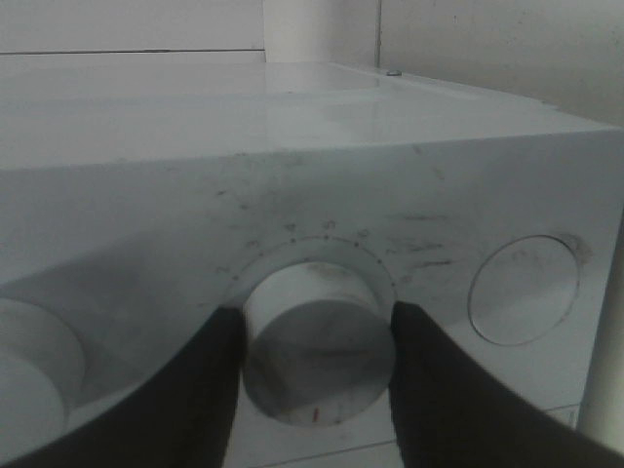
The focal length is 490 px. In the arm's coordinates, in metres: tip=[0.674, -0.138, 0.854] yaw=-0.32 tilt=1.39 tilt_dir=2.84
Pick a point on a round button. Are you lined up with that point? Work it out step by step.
Round button: at (525, 290)
Going straight down, the gripper lands at: (312, 341)
Error right in the picture ≈ -0.009 m (measured in the arm's xy plane; from this camera angle, the point appears right of the landing spot)
Error up in the picture ≈ 0.003 m
Picture right, in the arm's axes = (cos(yaw), sin(yaw)) = (cos(-0.32), sin(-0.32)) = (0.949, -0.315)
Picture up, in the arm's axes = (-sin(yaw), cos(yaw)) = (0.315, 0.949)
Move = error right × picture right + error up × picture up = -0.009 × (0.949, -0.315) + 0.003 × (0.315, 0.949) = (-0.008, 0.006) m
Target = tip + move = (0.674, -0.138) + (-0.008, 0.006) = (0.666, -0.132) m
Length of the move = √((-0.008)² + 0.006²) = 0.010 m
Lined up (within 0.02 m)? 0.010 < 0.02, so yes
